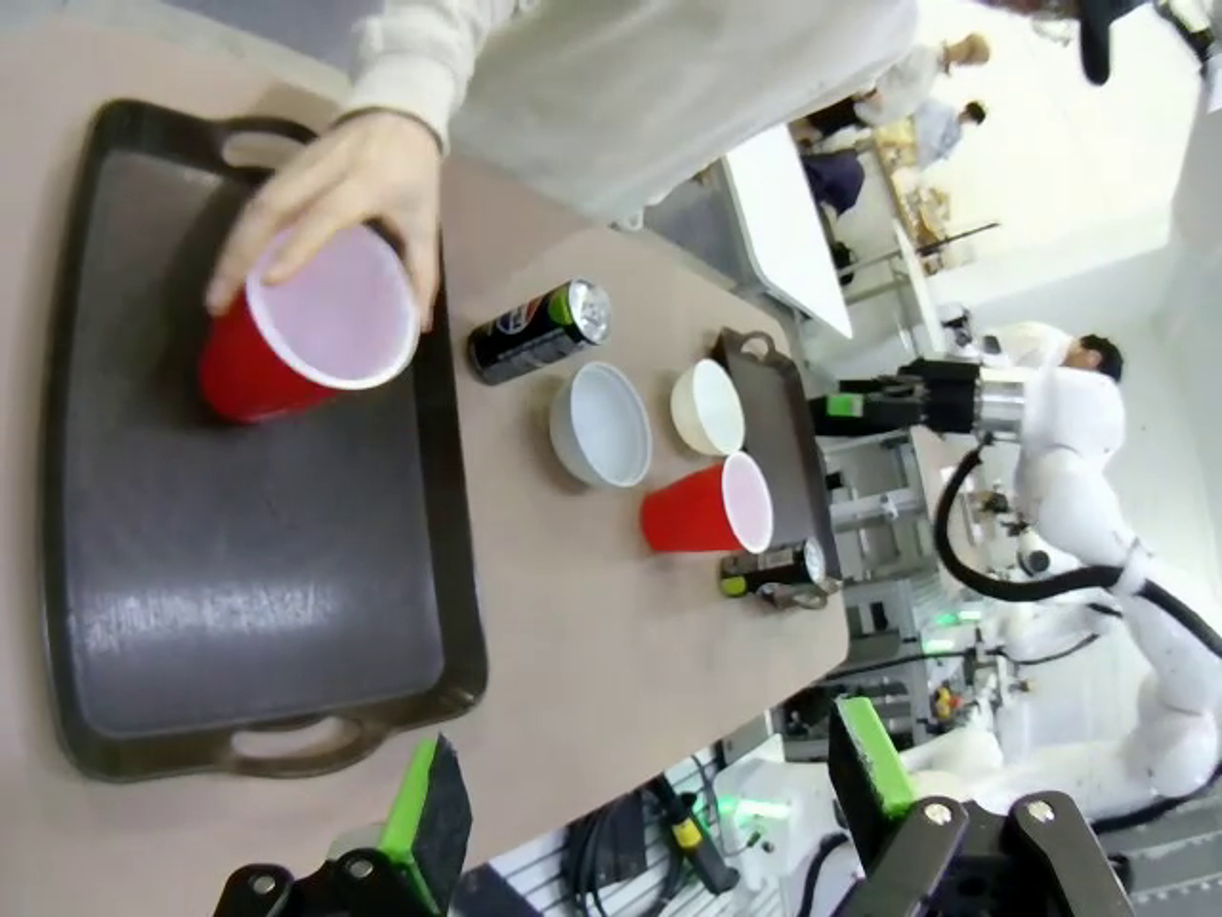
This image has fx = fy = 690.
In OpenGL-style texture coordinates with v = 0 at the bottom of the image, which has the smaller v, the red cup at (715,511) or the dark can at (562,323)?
the red cup
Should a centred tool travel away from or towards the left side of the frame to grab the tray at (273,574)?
towards
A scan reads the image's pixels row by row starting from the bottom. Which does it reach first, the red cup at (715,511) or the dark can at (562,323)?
the red cup
